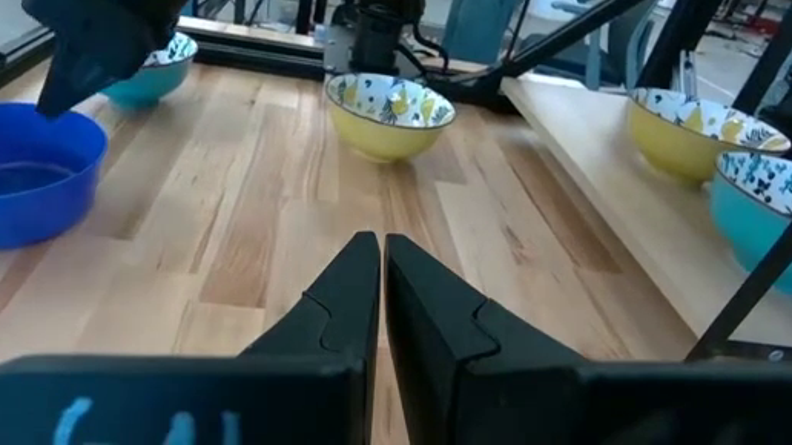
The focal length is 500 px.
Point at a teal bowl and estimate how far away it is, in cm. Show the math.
Location: (137, 92)
Opposite edges: (118, 106), (195, 45)
Size in pixels = sqrt((195 - 118)^2 + (106 - 45)^2) = 98 px
Actual size ≈ 9.5 cm
Depth = focal length * actual size / size in pixels = 500 * 9.5 / 98 = 48.5 cm
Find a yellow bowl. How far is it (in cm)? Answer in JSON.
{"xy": [703, 137], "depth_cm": 37.3}
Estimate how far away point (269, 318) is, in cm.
28.1
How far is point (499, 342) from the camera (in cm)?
6.2
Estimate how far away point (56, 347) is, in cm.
24.2
